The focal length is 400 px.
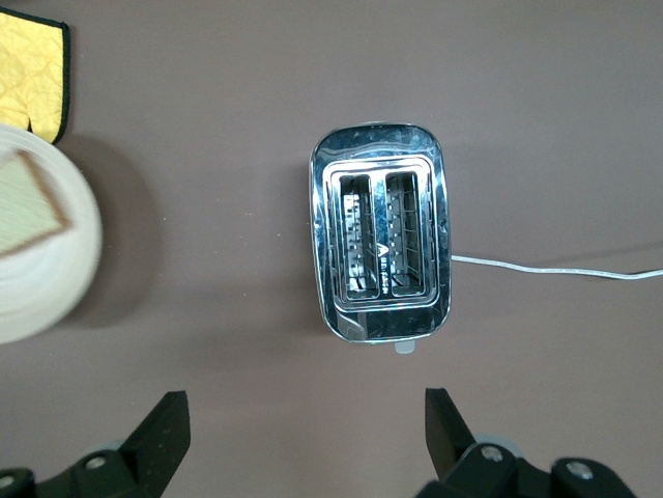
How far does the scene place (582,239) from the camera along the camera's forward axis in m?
0.629

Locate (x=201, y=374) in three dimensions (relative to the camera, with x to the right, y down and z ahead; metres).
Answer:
(-0.215, 0.200, 0.648)

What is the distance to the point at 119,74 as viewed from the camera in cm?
61.1

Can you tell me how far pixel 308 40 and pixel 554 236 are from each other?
48.8 cm

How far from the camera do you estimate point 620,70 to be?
608mm

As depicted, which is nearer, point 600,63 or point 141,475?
point 141,475

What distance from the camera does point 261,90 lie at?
2.010 ft

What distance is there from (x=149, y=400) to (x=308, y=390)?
0.260 metres

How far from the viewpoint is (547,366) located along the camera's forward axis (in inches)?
25.43

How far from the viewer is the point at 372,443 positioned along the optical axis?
0.658 m

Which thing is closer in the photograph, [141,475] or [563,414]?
[141,475]

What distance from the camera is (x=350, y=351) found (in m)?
0.645

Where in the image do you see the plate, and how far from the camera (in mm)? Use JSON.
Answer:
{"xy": [41, 281], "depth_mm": 614}

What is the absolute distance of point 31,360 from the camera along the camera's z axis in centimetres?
64.4

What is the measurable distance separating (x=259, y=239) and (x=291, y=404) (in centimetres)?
27.3

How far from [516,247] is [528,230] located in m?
0.032

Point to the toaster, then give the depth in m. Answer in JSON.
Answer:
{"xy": [380, 231], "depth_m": 0.448}

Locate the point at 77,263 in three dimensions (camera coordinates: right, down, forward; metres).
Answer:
(-0.396, 0.019, 0.612)

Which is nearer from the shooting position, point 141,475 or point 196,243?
point 141,475
